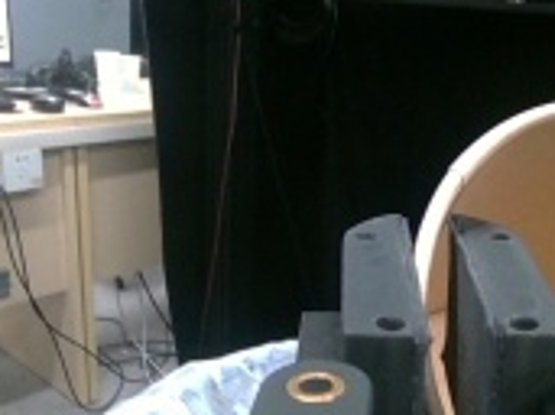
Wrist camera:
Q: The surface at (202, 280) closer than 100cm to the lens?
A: Nope.
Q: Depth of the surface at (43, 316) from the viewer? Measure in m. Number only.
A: 1.614
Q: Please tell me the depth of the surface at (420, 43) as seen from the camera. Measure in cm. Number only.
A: 129.5
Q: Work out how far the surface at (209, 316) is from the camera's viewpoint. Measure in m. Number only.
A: 1.645
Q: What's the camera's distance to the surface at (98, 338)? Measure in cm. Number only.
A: 211.3
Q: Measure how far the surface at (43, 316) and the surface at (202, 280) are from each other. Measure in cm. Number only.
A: 35.5
